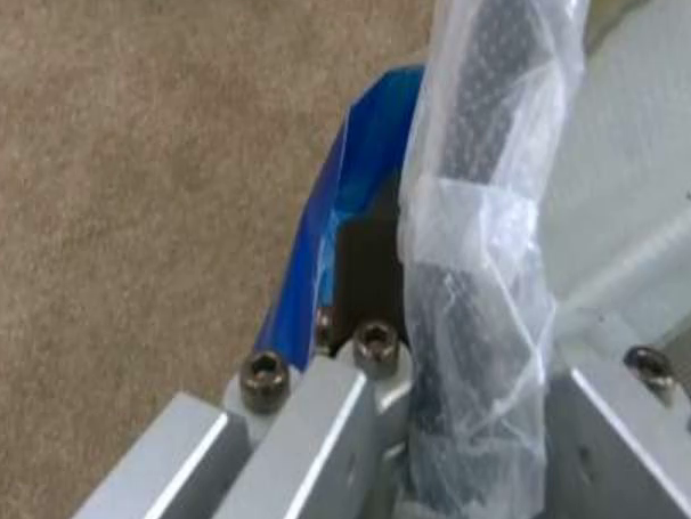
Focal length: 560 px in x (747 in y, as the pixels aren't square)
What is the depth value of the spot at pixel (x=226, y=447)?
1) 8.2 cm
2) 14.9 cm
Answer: 1)
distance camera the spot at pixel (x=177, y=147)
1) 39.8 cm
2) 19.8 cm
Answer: 1)
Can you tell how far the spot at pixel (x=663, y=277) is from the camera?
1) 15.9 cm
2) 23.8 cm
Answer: 1)
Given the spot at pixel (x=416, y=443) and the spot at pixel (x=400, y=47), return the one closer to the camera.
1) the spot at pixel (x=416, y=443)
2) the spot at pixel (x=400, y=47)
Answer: 1)
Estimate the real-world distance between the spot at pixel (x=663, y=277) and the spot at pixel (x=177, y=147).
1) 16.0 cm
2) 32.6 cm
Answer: 2)
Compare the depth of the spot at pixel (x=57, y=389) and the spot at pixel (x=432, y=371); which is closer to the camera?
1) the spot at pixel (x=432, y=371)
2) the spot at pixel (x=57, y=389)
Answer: 1)
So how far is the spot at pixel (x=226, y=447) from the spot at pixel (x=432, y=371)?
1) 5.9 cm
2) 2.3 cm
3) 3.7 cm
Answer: 3)
